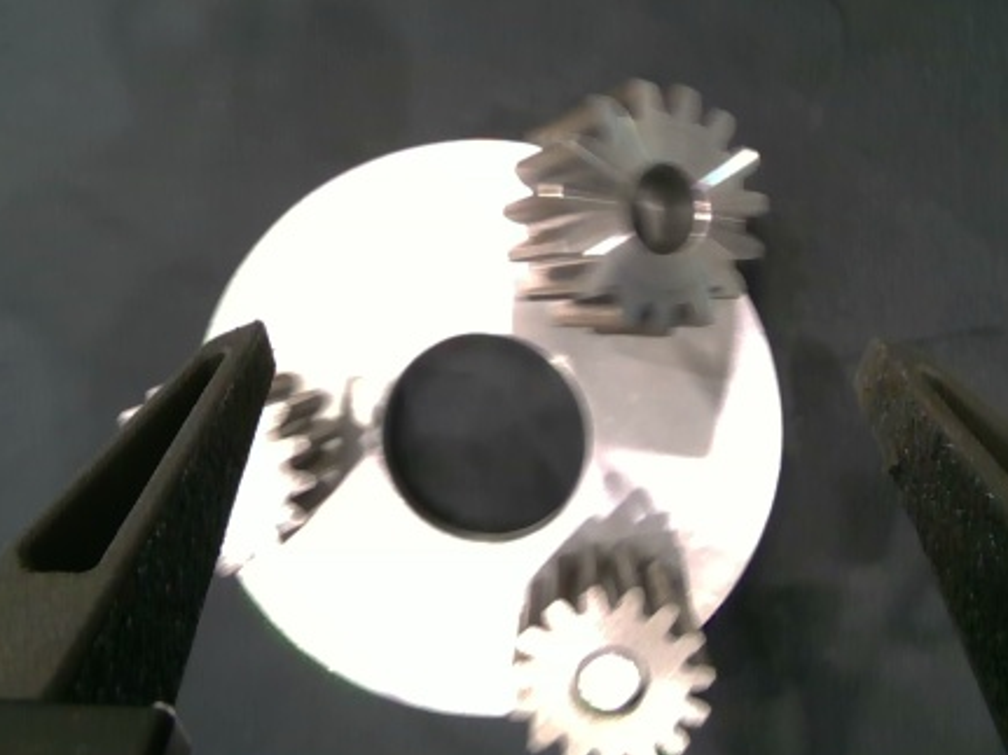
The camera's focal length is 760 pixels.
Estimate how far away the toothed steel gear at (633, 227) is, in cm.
12.8
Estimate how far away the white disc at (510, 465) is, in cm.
17.9
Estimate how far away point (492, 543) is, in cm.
18.2
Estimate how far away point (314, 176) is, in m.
0.181
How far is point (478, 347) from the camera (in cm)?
18.1
